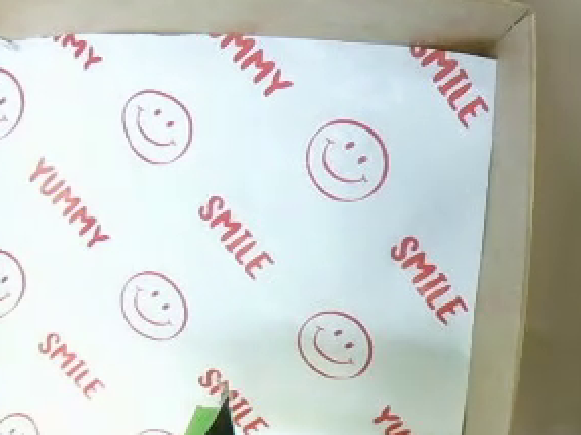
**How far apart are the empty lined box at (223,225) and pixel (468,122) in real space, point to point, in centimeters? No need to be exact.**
Best guess: 6 centimeters.

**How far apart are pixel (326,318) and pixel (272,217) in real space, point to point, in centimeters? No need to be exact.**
Best guess: 3 centimeters.

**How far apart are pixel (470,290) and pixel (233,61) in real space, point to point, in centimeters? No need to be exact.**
Best guess: 7 centimeters.

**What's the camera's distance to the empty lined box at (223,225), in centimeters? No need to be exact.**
Depth: 17 centimeters.

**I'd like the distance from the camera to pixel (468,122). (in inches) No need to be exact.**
6 inches, roughly.

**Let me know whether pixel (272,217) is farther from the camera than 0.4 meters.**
No.

